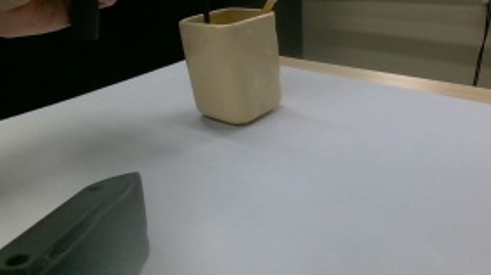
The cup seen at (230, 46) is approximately 10 cm in width.
